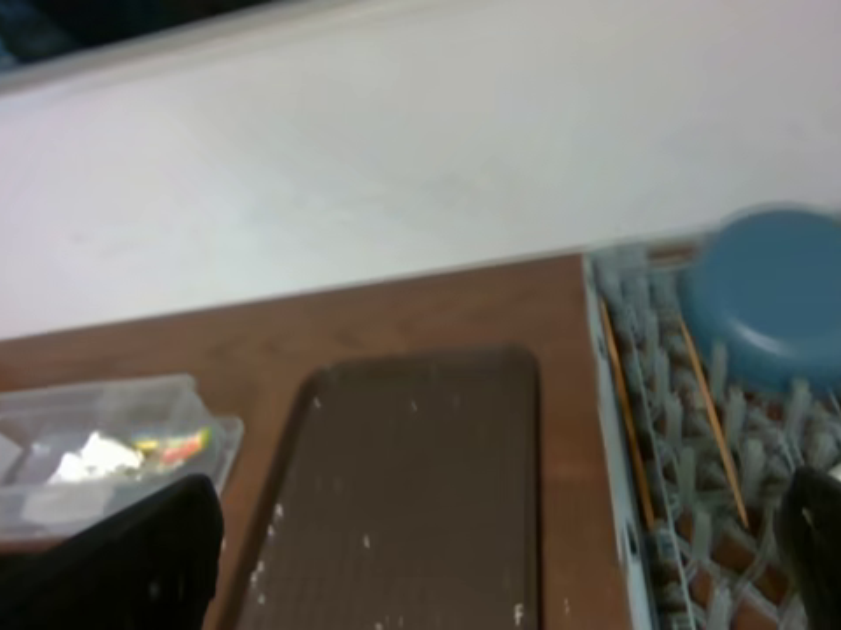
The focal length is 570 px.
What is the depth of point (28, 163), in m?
0.732
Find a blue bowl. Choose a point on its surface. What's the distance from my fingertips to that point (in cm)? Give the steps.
Where the fingertips would meet: pixel (489, 521), depth: about 9.5 cm
Blue bowl: pixel (789, 291), depth: about 52.4 cm
Ahead = object depth - fingertip depth = 52.4 - 9.5 = 42.9 cm
Right of the fingertips: about 27.7 cm
Down from the fingertips: about -5.4 cm
Total distance = sqrt(ahead^2 + right^2 + down^2) = sqrt(42.9^2 + 27.7^2 + (-5.4)^2) = 51.4 cm
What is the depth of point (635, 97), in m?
0.652
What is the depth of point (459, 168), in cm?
72.3
